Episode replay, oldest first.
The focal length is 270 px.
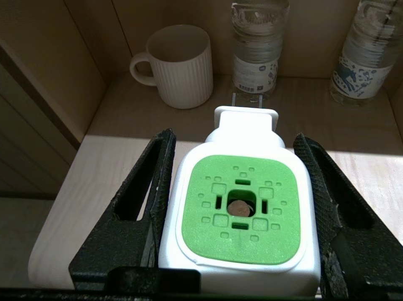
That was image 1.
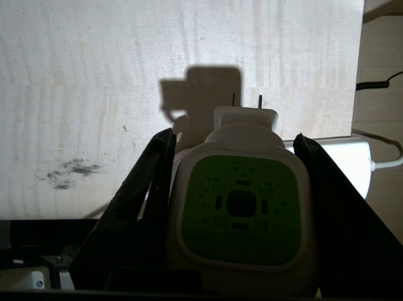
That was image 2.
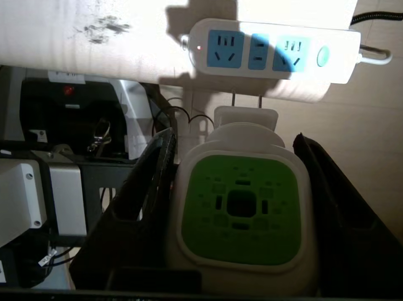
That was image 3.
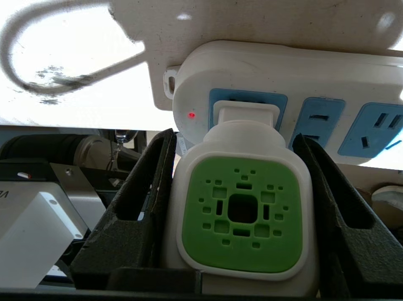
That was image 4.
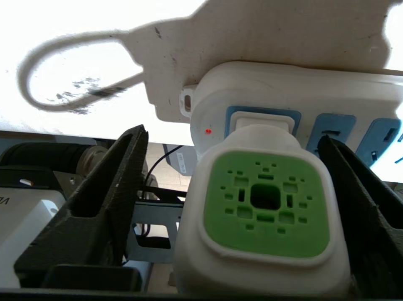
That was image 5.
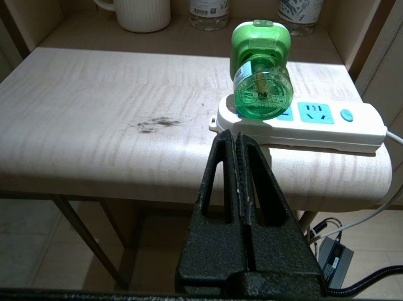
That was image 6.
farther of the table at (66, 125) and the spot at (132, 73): the spot at (132, 73)
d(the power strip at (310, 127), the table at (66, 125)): 26.5 cm
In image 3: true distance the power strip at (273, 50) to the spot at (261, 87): 4.9 cm
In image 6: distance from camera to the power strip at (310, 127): 26.3 cm
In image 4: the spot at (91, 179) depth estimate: 39.3 cm
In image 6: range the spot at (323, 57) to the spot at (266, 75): 27.9 cm
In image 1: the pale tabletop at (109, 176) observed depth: 38.7 cm
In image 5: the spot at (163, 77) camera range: 14.6 cm
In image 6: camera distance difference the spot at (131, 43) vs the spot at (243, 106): 22.6 cm
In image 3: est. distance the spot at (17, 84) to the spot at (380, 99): 133.1 cm
